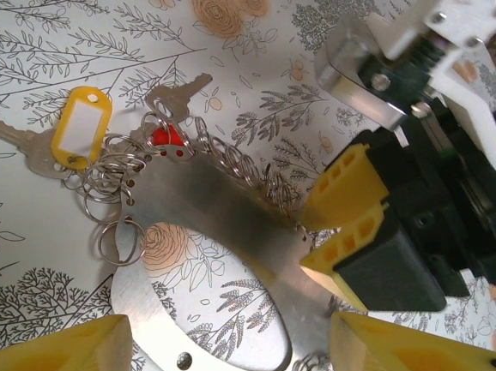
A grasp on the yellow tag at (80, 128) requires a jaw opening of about 2.3 cm.
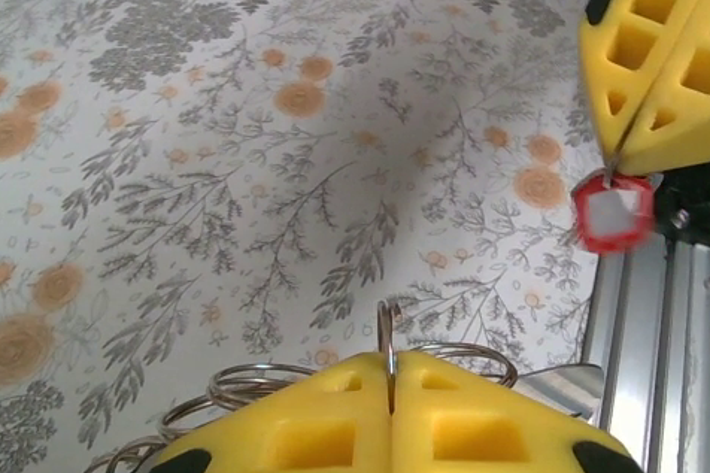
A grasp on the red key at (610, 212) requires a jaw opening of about 2.0 cm.
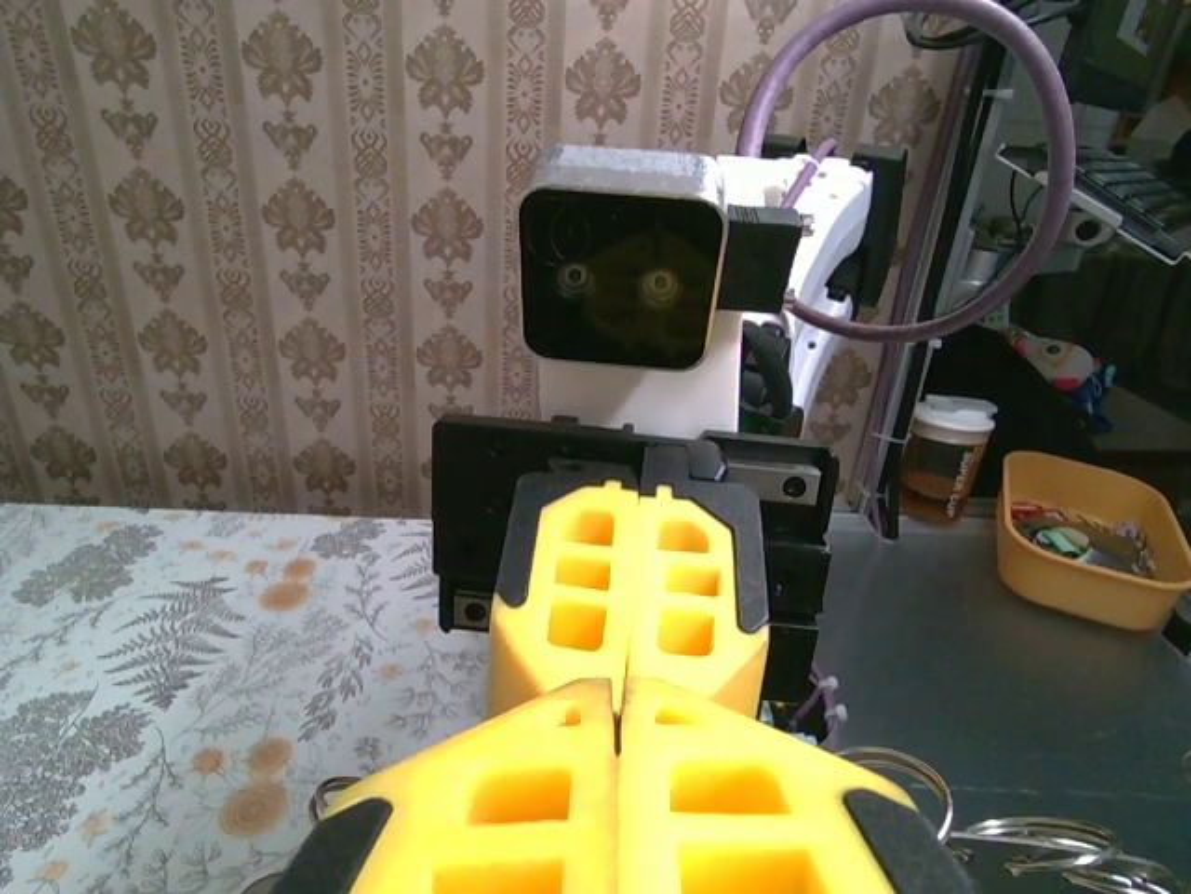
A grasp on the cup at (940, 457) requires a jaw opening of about 8.1 cm.
